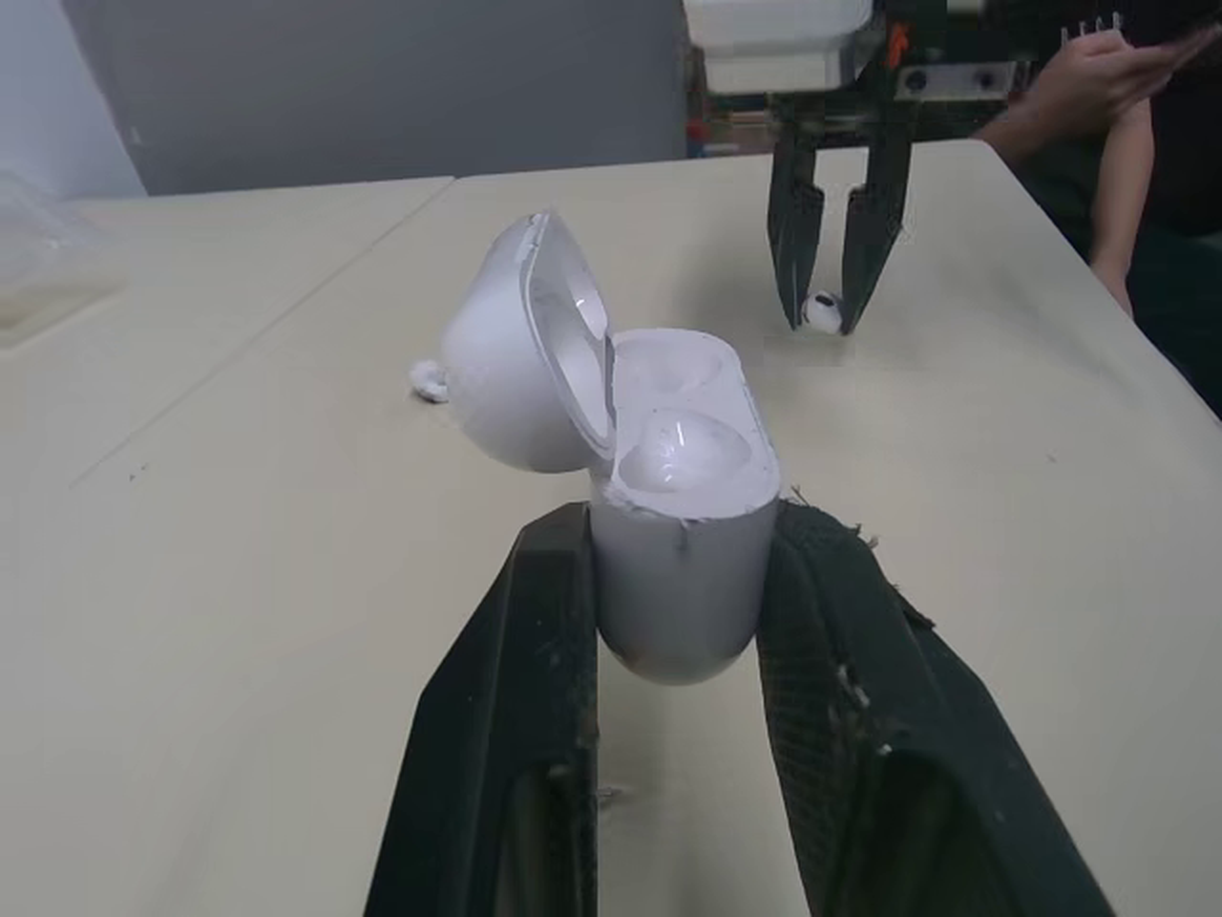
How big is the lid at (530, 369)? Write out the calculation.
True size ≈ 2.9 cm
Endpoints: (507, 230), (547, 471)
Apparent size = √((547 − 507)² + (471 − 230)²) = 244 px
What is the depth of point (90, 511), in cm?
25.6
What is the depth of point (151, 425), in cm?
30.3
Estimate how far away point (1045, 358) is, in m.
0.27
